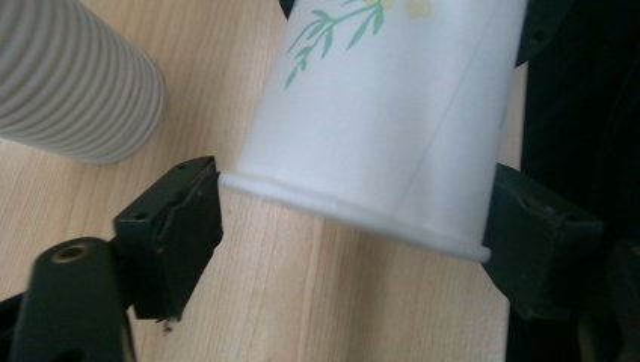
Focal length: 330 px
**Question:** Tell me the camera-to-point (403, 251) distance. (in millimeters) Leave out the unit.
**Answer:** 151

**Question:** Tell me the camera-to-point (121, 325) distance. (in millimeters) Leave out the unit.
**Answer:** 51

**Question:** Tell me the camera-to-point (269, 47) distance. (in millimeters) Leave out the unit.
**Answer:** 184

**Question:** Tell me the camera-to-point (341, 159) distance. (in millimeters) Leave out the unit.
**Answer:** 80

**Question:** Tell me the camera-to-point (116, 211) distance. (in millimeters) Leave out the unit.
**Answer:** 181

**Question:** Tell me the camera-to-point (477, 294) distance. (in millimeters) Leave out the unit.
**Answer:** 142

